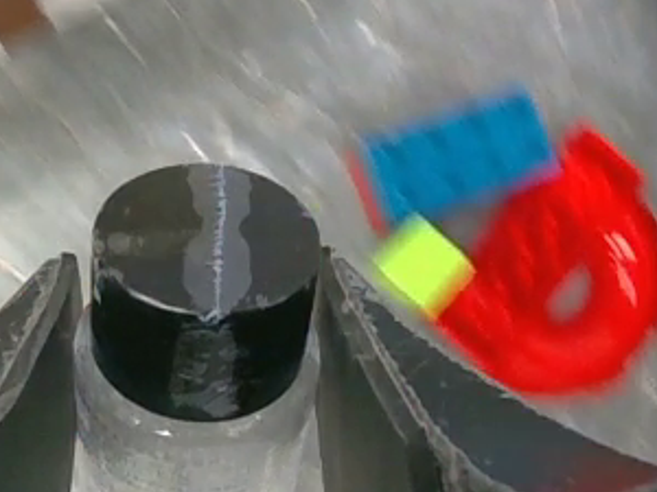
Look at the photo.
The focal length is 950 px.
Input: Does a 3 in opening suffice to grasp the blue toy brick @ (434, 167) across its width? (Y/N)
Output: Y.
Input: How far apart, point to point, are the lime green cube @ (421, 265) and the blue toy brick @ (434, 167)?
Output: 1.4 in or so.
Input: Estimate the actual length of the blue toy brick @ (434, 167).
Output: Around 2.6 in long.
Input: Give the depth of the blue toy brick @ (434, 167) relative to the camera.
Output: Maybe 13.2 in.
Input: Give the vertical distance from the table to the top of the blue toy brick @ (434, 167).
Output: Its top is 1.5 in up.
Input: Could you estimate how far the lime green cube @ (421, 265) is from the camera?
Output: About 13.5 in.
